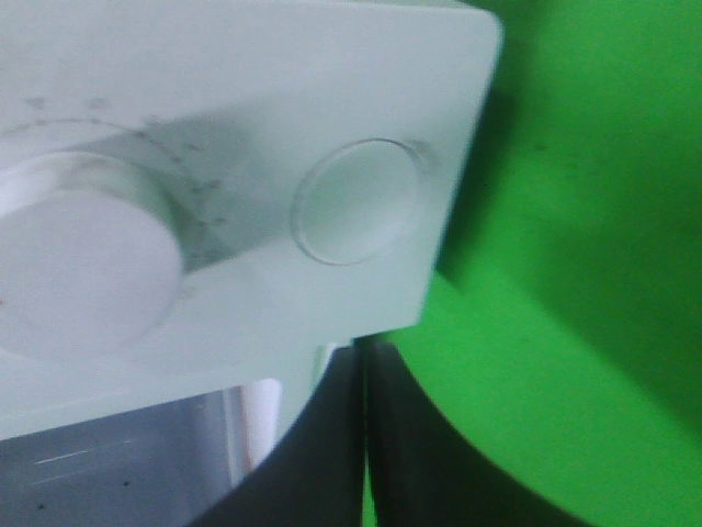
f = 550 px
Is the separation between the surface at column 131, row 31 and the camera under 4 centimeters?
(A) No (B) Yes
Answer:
A
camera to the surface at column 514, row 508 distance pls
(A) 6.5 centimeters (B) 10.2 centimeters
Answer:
A
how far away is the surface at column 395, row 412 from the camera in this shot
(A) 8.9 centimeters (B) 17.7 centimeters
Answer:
A
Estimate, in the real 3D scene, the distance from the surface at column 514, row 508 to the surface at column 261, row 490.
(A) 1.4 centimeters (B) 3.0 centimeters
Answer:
B
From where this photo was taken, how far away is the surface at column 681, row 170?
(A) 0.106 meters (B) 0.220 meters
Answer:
A
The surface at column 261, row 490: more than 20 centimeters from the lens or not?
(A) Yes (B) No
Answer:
B
